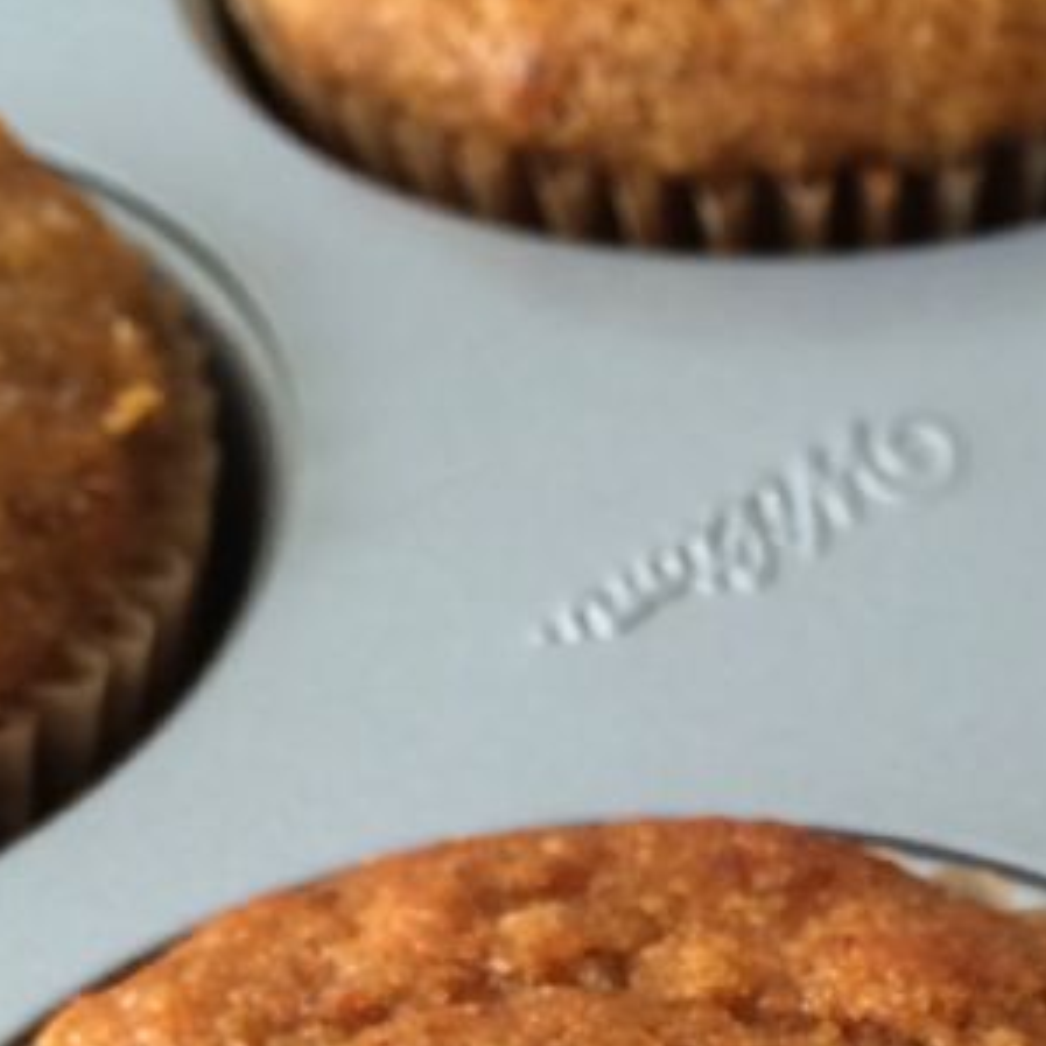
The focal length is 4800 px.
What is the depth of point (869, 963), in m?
0.198
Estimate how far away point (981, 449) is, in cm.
23.5
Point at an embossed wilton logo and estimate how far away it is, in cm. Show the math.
Pixel: (774, 526)
Opposite edges: (536, 641), (956, 432)
Size in pixels = √((956 − 536)² + (641 − 432)²) = 469 px
True size ≈ 2.3 cm
Distance from the camera = focal length × true size ÷ size in pixels = 4800 × 2.3 ÷ 469 = 23.5 cm
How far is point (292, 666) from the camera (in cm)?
22.6
